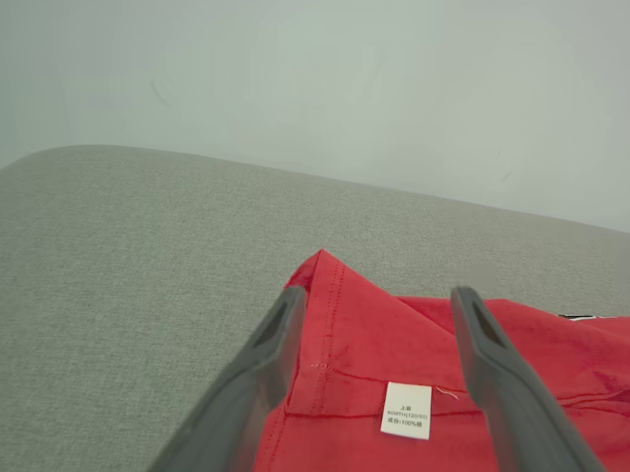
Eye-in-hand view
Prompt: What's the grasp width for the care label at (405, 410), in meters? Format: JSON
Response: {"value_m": 0.025}

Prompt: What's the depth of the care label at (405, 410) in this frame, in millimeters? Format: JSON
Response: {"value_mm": 193}

